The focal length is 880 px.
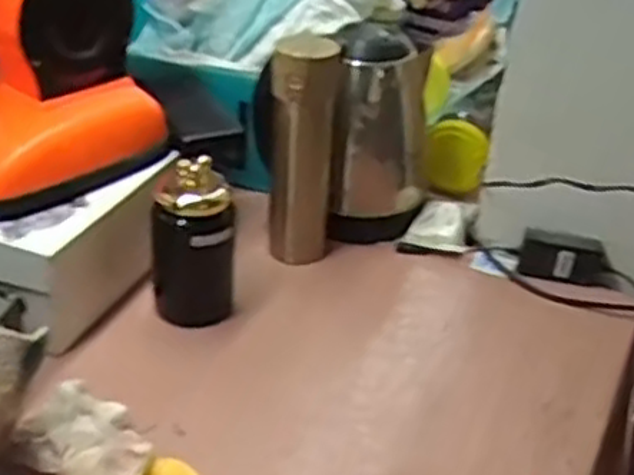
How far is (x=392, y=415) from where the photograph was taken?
0.78 m

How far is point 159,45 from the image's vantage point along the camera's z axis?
3.564ft

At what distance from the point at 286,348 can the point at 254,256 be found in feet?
0.48

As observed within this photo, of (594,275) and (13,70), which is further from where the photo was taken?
(594,275)

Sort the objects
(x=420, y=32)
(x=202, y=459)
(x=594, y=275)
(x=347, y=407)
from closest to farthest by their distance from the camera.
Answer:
(x=202, y=459)
(x=347, y=407)
(x=594, y=275)
(x=420, y=32)

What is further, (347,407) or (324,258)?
(324,258)

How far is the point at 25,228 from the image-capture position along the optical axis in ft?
2.54

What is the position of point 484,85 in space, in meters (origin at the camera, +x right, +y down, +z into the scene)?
(0.218, -0.198, 1.142)

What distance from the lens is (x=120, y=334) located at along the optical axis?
823 mm

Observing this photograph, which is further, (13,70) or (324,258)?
(324,258)

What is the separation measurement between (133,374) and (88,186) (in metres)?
0.18

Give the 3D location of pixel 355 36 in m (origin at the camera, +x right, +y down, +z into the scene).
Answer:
(0.040, -0.208, 0.914)

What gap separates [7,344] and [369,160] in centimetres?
49.3

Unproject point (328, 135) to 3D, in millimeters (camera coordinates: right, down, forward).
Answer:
(12, -104, 900)

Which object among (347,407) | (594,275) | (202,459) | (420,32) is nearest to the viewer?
(202,459)

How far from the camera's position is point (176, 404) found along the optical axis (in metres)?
0.76

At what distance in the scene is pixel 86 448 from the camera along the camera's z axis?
695mm

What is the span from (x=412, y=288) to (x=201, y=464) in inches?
12.75

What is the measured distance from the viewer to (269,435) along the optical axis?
74.2 centimetres

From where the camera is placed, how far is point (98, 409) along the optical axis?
721mm

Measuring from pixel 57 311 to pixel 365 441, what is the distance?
0.29 meters

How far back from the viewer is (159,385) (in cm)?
76.9

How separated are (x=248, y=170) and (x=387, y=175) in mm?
163
